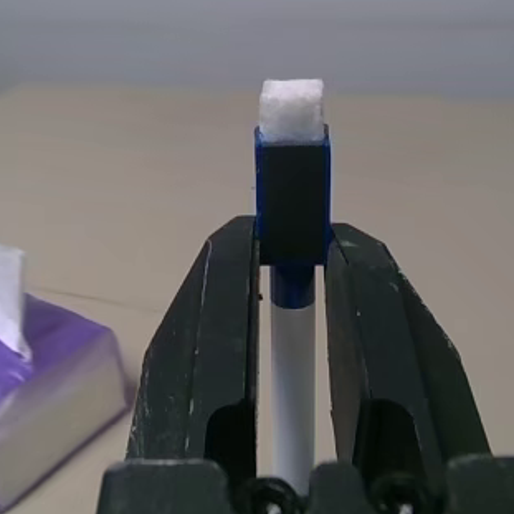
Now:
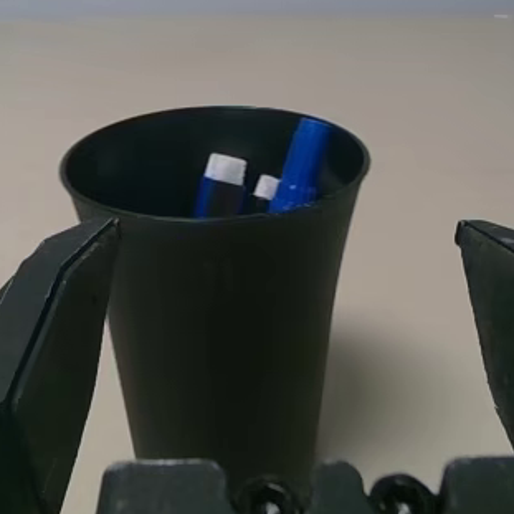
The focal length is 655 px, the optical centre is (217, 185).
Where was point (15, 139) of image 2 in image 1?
hidden
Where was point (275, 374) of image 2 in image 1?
out of view
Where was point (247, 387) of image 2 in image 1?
out of view
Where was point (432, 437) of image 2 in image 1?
out of view
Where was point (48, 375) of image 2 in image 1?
on the gripper
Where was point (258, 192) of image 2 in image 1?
out of view
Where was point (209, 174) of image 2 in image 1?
out of view
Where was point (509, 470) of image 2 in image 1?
on the gripper
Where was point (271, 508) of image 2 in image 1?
on the gripper
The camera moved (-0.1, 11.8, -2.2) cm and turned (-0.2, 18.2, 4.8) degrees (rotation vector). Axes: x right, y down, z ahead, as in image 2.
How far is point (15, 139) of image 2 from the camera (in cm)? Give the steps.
Same point in image 1: hidden, so can't triangulate
Estimated depth ≈ 52.2 cm
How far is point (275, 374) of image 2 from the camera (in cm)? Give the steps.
Same point in image 1: out of view, so can't triangulate
Estimated depth ≈ 16.8 cm
